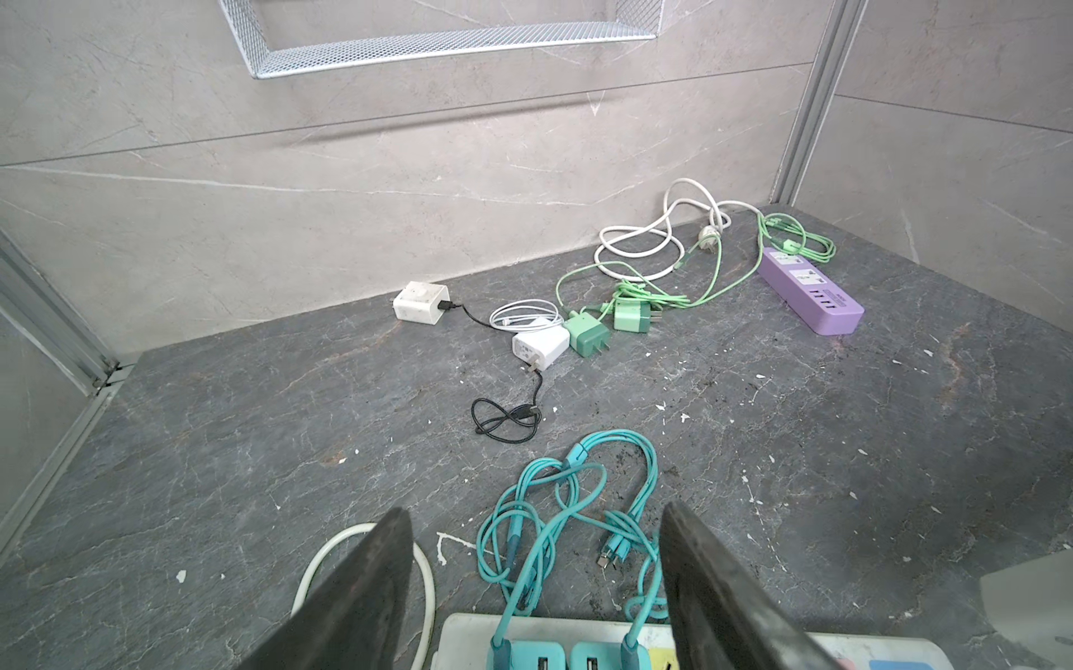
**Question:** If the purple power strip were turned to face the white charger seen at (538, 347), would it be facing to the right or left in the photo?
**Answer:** Left.

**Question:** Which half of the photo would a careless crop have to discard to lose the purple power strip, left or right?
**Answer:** Right.

